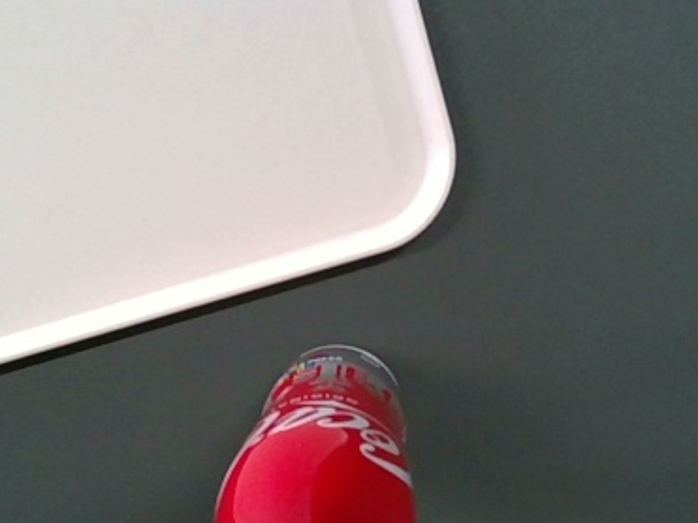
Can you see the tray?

Yes

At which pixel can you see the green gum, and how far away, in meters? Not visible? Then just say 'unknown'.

unknown

